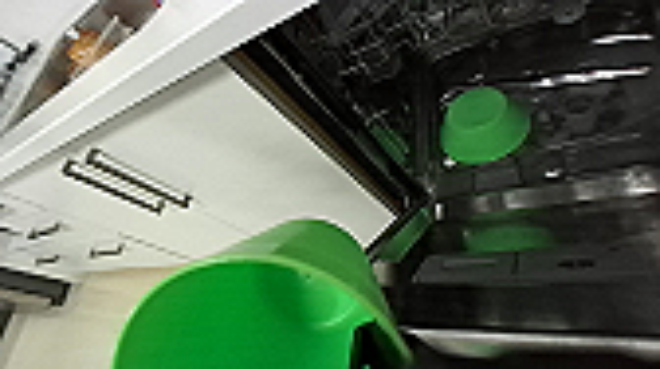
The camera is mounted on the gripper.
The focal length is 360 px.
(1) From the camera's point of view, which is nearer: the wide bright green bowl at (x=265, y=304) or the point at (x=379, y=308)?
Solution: It looks like the point at (x=379, y=308) is nearer.
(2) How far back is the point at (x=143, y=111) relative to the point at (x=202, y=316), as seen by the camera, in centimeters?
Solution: My estimate is 43.5cm.
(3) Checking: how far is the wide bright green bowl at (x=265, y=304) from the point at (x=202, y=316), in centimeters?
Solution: Best guess: 3.2cm.
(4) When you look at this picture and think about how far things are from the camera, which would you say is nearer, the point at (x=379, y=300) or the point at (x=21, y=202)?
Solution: The point at (x=379, y=300) is closest.
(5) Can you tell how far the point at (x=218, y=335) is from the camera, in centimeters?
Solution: I'd say 14.7cm.
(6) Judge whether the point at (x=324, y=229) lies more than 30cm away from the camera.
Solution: No.
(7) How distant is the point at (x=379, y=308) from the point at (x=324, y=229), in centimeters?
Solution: Just about 5.4cm.
